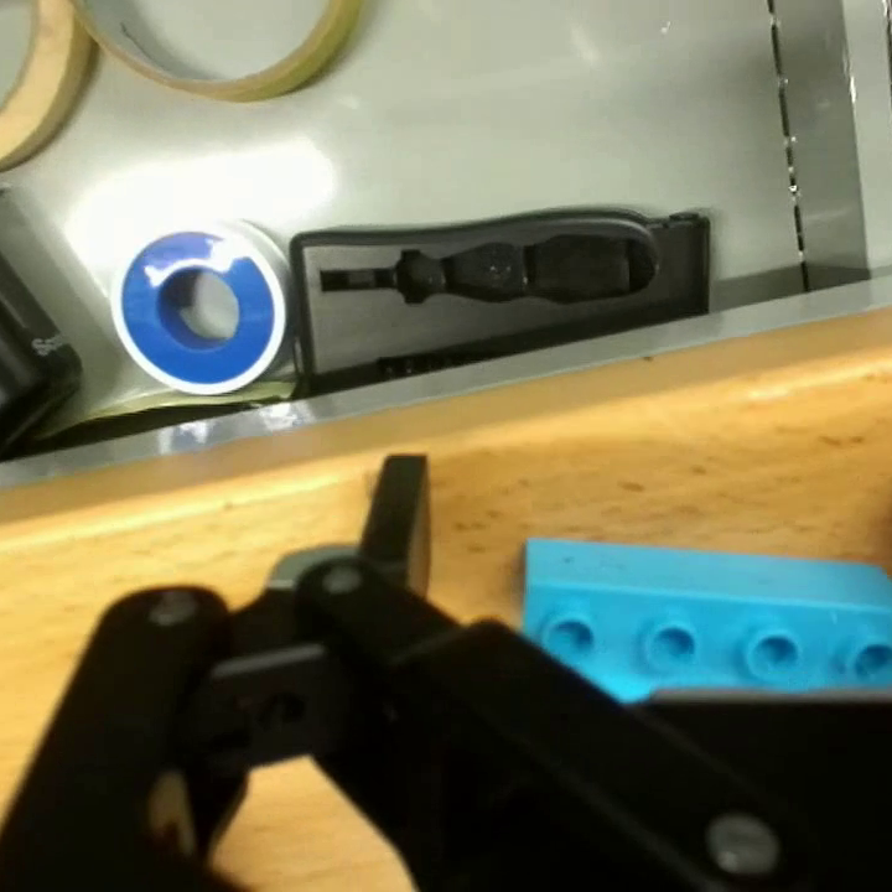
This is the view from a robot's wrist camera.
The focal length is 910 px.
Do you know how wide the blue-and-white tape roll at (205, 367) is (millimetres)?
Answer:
55 mm
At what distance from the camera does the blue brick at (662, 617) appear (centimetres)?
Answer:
14.4 cm
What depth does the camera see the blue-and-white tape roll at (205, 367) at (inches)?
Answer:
11.7 in
